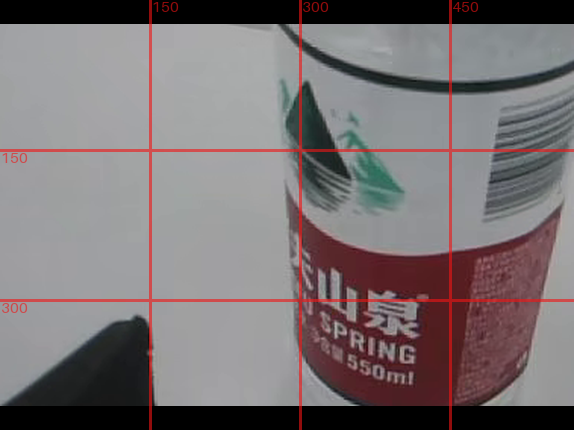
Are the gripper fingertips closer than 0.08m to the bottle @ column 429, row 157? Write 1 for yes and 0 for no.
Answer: 1
